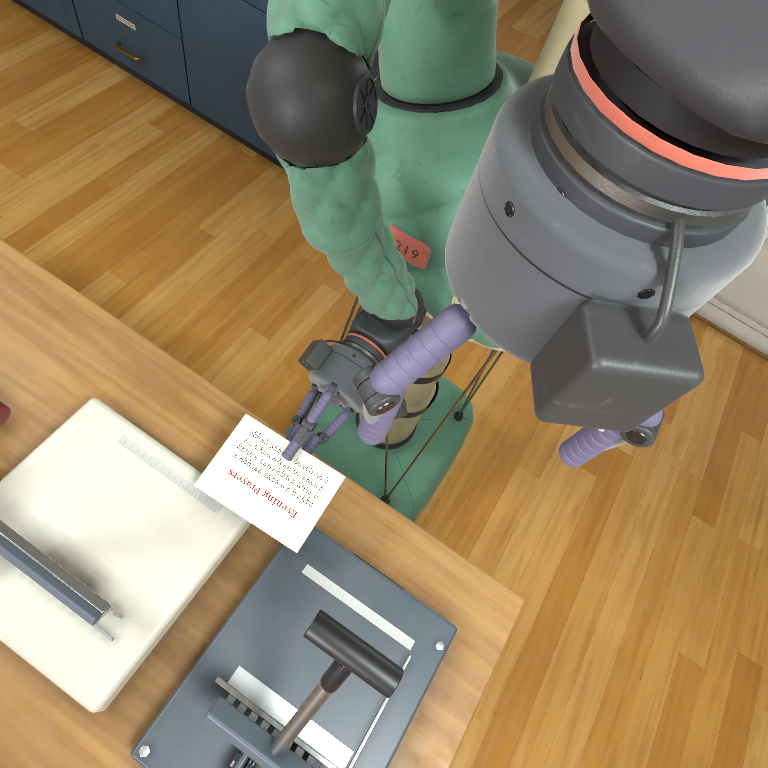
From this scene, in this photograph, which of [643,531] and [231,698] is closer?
[231,698]

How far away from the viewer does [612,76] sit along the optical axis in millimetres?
123

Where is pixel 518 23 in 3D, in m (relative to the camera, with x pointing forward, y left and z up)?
(3.091, -0.757, 2.028)

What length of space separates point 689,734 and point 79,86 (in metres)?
3.083

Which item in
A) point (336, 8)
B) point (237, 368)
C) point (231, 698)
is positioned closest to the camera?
point (336, 8)

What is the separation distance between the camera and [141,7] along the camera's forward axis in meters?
1.919

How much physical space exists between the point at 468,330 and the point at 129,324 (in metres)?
1.805

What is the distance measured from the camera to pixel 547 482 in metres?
1.792

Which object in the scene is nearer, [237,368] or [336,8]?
[336,8]

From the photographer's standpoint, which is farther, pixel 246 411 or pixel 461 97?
pixel 246 411

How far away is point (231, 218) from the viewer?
6.738 feet

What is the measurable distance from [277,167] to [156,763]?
6.866 ft

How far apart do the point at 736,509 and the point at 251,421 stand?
6.097 ft

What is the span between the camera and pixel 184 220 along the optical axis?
6.588 feet

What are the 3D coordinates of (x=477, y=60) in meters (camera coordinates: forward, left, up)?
(0.638, -0.109, 0.376)

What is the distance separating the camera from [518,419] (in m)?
1.883

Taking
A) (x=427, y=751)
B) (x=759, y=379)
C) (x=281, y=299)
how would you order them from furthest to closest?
(x=759, y=379) → (x=281, y=299) → (x=427, y=751)

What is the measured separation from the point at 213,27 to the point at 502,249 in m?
2.090

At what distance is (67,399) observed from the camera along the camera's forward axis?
0.752 metres

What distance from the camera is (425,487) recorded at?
150.0cm

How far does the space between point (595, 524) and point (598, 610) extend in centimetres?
25.9

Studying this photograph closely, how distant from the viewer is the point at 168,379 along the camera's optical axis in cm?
79.3

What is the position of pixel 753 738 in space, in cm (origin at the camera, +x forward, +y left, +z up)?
(154.3, -103.7, -99.5)
